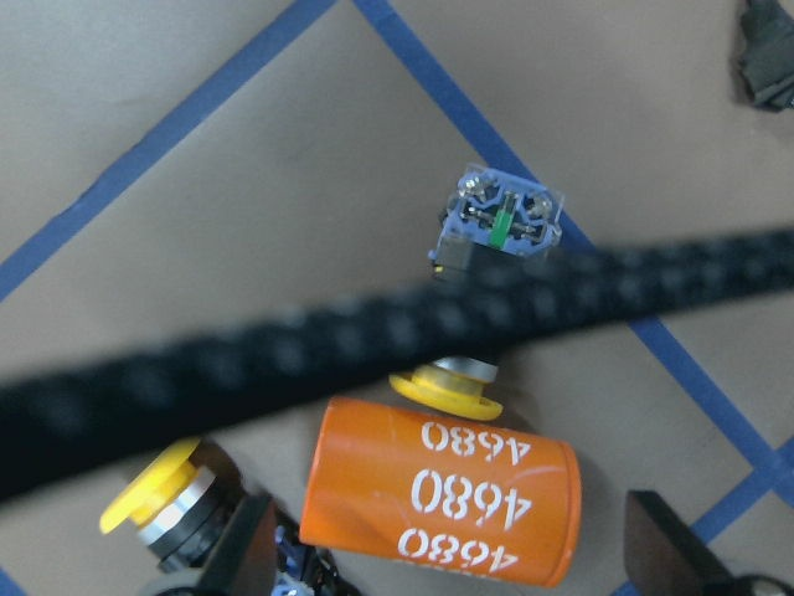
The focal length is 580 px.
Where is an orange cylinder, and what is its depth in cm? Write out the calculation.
Location: (423, 489)
Edges: (312, 467), (579, 518)
Apparent size = √((579 − 312)² + (518 − 467)²) = 272 px
Real size ≈ 8.1 cm
Depth = focal length × real size / apparent size = 580 × 8.1 / 272 = 17.3 cm
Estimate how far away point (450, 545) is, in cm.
16.9
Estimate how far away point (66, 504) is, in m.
0.21
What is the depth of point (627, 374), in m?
0.21
